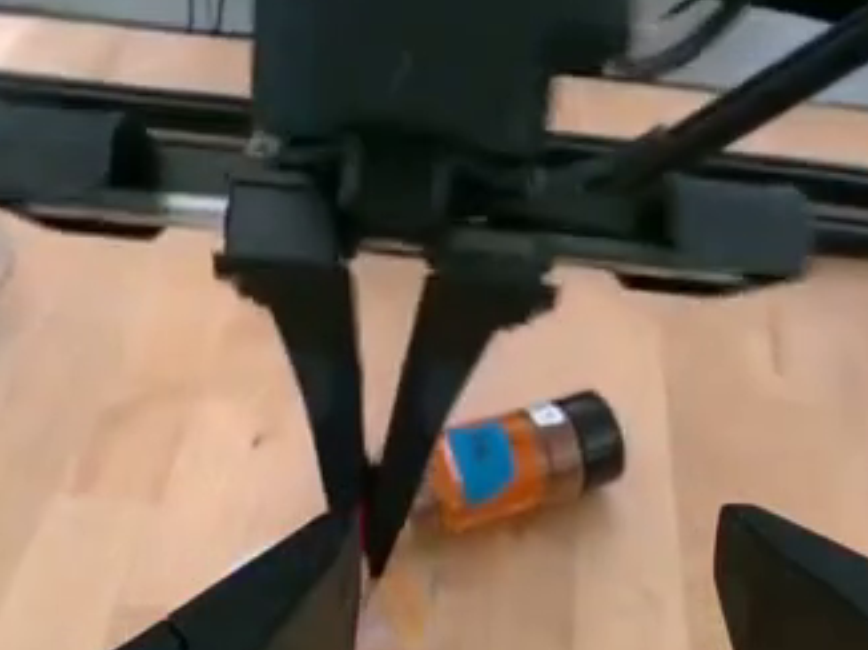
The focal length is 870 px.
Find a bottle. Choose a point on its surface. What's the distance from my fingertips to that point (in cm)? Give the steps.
Where the fingertips would meet: pixel (531, 535), depth ~ 11.0 cm
Bottle: pixel (525, 459), depth ~ 36.1 cm
Forward = object depth - fingertip depth = 36.1 - 11.0 = 25.1 cm
Right of the fingertips ~ 2.1 cm
Down from the fingertips ~ 1.2 cm
Straight-line distance = sqrt(forward**2 + right**2 + down**2) = sqrt(25.1**2 + 2.1**2 + 1.2**2) = 25.2 cm
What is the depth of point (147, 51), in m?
0.62
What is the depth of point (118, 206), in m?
0.18
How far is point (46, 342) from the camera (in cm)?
44.2
